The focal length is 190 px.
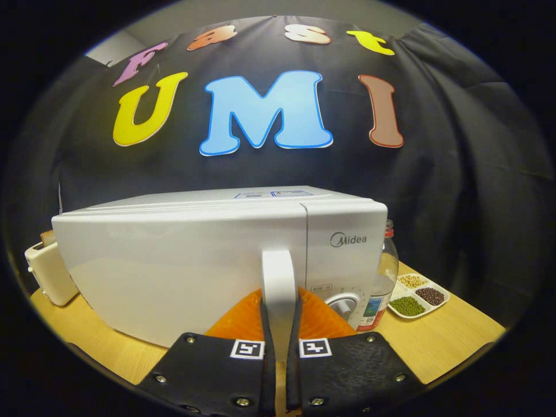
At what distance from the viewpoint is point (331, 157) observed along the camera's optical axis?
46.3cm

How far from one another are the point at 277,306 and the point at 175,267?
0.087m

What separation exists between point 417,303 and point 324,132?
50.0 centimetres

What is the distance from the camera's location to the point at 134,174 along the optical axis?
46.2cm

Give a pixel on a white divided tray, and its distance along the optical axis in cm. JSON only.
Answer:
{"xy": [418, 298], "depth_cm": 25.3}

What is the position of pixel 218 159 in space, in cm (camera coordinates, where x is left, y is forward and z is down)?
(15.4, 46.3, -14.7)

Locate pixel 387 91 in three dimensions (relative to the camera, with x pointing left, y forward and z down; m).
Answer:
(-0.364, 0.437, -0.461)

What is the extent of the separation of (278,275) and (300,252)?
2.8 cm

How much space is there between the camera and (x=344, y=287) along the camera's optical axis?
14.3cm

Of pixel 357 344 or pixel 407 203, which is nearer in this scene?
pixel 357 344

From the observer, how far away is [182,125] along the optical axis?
17.57 inches

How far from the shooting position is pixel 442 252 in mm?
484

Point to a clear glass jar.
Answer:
(385,272)

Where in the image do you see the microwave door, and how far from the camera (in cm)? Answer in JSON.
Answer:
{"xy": [178, 272], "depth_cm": 13.1}

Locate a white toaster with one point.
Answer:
(47,272)

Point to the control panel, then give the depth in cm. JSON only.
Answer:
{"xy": [346, 255], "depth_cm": 13.7}

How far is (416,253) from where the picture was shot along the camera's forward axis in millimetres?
524

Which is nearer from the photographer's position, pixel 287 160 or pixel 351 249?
pixel 351 249

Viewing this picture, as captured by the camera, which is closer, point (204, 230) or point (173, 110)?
point (204, 230)

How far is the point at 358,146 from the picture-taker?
0.462 m

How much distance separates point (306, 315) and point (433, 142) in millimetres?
726

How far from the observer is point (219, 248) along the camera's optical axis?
129mm

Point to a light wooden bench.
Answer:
[444,342]
